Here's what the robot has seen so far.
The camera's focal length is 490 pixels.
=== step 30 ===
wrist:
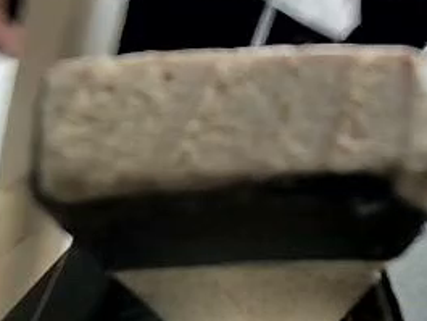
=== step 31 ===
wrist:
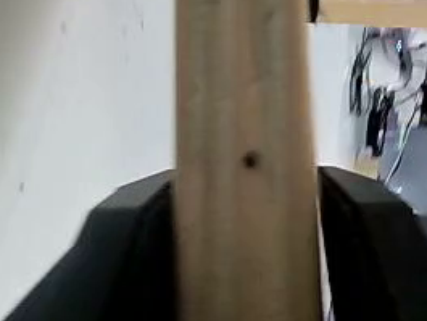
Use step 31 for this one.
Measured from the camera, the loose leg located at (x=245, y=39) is 8.3 cm away.
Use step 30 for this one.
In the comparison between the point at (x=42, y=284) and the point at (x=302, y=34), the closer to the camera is the point at (x=42, y=284).
